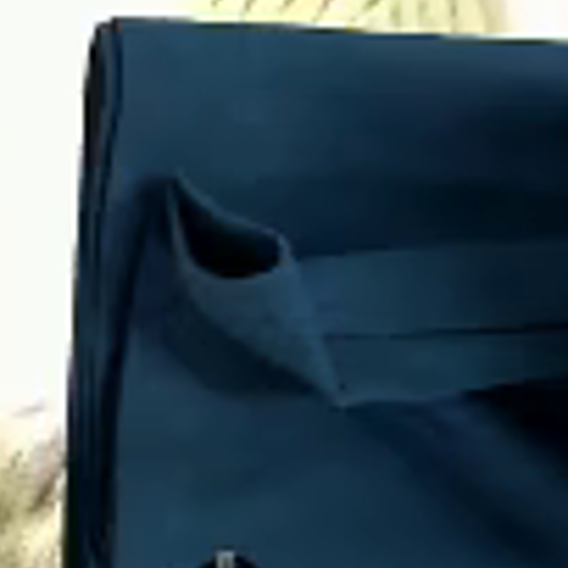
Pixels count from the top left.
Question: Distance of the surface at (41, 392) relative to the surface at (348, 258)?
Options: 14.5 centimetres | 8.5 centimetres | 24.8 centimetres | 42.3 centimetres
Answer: 8.5 centimetres

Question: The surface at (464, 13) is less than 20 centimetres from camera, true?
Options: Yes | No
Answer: No

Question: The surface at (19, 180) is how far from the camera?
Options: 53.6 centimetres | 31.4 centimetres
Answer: 31.4 centimetres

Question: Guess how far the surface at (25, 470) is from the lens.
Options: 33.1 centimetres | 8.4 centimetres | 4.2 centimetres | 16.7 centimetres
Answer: 33.1 centimetres

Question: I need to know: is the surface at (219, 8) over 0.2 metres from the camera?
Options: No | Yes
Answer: Yes

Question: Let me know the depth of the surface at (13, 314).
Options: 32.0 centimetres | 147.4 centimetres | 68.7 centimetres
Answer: 32.0 centimetres

